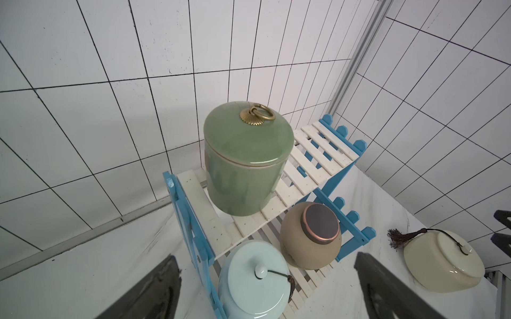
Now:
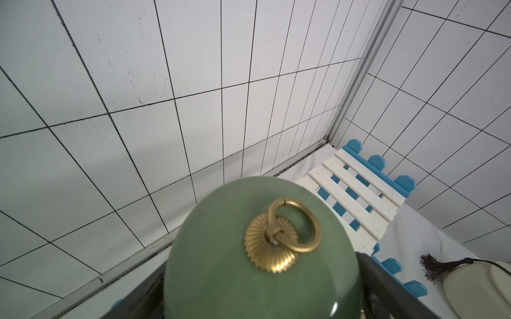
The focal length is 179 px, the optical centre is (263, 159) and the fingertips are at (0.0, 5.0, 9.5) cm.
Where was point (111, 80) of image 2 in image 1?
[153, 53]
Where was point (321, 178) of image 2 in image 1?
[298, 137]
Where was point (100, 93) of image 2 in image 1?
[144, 62]
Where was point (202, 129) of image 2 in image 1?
[211, 102]
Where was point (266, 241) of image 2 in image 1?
[249, 114]
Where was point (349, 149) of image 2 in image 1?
[323, 121]
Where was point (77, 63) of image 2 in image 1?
[134, 38]
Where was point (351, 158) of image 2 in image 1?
[324, 127]
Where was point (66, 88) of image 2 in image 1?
[125, 55]
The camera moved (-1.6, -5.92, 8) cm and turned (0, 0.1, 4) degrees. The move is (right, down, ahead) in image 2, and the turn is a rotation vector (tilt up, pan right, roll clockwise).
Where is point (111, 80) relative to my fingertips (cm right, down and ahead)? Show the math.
Match in image 1: (153, 53)
Lens distortion: small
With the camera's turn undone = (153, 53) rotated by (0, -0.1, -4) degrees = (145, 61)
Disparity in x = 145 − 111 = 34 px
Pixels from centre = 145 − 263 = -118 px
Depth = (focal length × move right − pixels from centre × move ahead) / disparity = (179 × (-1.6) − (-118) × 8) / 34 = (-286.4 − (-944)) / 34 = 657.6 / 34 = 19.3 cm
Right of the camera ≈ -16.5 cm
Down from the camera ≈ -8.0 cm
From the fingertips = (right, down, depth) − fingertips = (-16.5, -8.0, 19.3) − (0.0, 5.0, 9.5) = (-16.5, -13.0, 9.8) cm
Is that point where the fingertips would close? no
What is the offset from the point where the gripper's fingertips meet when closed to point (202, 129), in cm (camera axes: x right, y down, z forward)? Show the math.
Match in image 1: (211, 102)
Lens distortion: small, but non-square pixels can throw off triangulation
Estimated depth ≈ 30.1 cm
Right of the camera ≈ -10.3 cm
Down from the camera ≈ -4.8 cm
From the fingertips = (right, down, depth) − fingertips = (-10.3, -4.8, 30.1) − (0.0, 5.0, 9.5) = (-10.3, -9.8, 20.6) cm
Is that point where the fingertips would close? no
